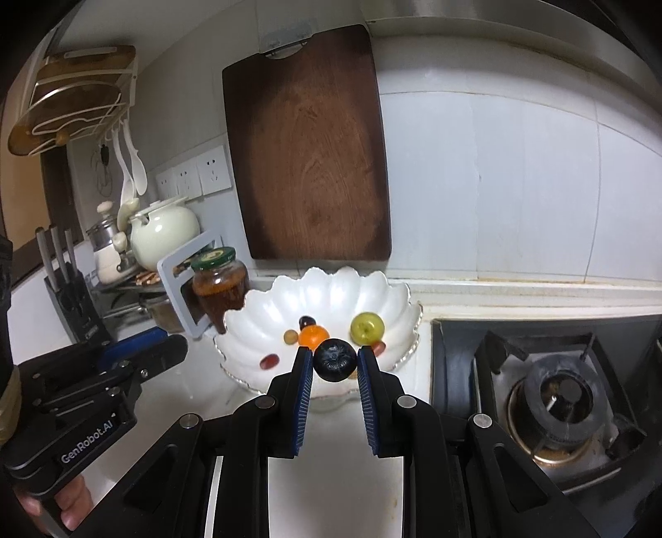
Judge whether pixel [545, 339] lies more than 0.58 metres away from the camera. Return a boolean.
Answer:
false
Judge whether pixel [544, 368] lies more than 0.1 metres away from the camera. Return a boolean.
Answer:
true
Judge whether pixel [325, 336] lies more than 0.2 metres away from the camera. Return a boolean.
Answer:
true
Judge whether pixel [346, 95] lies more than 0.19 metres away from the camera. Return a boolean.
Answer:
true
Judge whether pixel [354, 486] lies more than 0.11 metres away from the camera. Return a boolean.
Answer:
true
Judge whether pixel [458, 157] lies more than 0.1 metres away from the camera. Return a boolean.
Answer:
true
